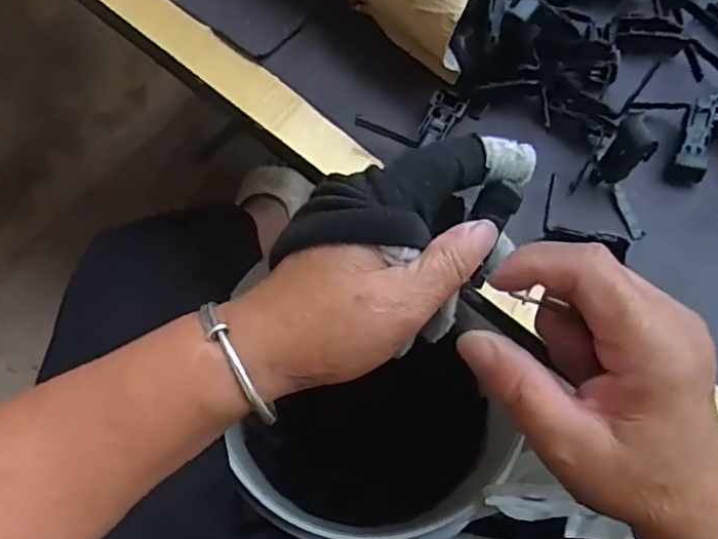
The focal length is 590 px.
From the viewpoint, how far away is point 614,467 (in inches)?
7.89

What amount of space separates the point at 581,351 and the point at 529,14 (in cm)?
21.1

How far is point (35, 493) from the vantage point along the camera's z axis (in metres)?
0.228

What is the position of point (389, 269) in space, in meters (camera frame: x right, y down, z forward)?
(0.012, 0.000, 0.232)

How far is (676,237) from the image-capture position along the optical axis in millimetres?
345

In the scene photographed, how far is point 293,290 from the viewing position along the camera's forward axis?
0.225 metres

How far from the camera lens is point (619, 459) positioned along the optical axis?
0.654 feet

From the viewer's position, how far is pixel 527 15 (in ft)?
1.121

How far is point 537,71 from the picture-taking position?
0.367 metres

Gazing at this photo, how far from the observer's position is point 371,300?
0.221m

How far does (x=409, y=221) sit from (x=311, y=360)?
0.216 ft

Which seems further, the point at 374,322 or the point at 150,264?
the point at 150,264

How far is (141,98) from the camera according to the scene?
846 mm

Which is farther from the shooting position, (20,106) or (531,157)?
(20,106)

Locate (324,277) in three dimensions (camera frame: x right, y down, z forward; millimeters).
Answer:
(-13, 3, 222)

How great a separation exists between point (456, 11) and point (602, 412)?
221 millimetres

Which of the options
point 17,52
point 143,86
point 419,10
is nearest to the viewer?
point 419,10

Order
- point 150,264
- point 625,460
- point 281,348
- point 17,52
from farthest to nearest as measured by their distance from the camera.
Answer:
point 17,52
point 150,264
point 281,348
point 625,460

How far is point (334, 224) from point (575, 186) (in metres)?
0.193

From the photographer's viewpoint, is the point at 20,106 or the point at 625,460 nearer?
the point at 625,460

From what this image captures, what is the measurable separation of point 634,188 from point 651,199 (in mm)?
12

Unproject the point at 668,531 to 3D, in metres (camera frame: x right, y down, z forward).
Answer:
(0.111, 0.094, 0.206)

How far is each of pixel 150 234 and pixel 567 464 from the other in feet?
1.257
